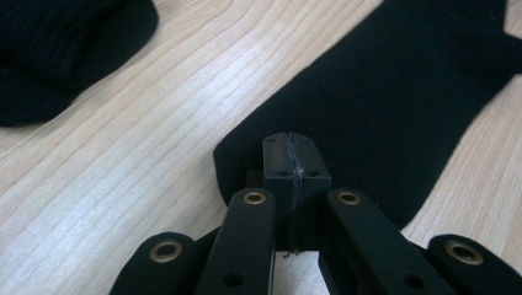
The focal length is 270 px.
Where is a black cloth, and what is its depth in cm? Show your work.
Pixel: (384, 101)
Edge pixels: (324, 54), (434, 183)
Size in the image = √((434 - 324)² + (183 - 54)²) = 170 px
Physical size ≈ 8.3 cm
Distance = focal length × physical size / size in the image = 270 × 8.3 / 170 = 13.2 cm
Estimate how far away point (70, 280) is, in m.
0.088
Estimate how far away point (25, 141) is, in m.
0.104
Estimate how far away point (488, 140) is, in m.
0.135
